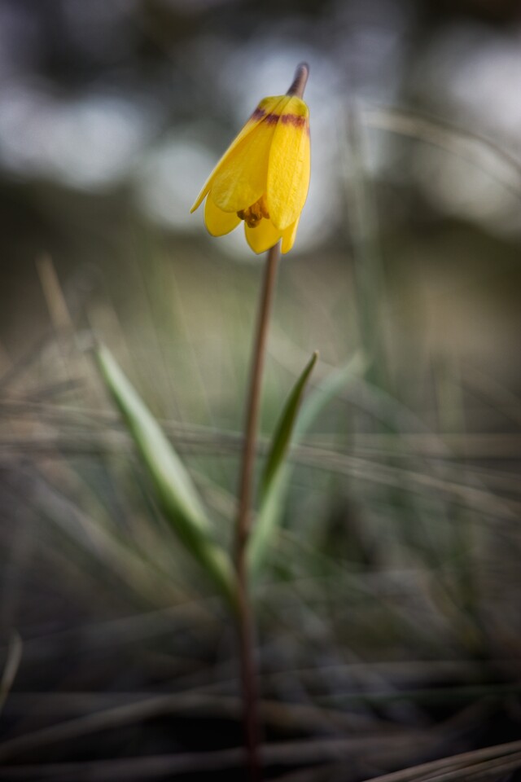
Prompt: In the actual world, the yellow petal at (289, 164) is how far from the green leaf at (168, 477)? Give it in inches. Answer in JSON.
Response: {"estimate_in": 2}

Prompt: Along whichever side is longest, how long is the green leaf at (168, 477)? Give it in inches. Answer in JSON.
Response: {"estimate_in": 2}

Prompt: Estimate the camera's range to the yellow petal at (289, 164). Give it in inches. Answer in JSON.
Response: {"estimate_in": 4}

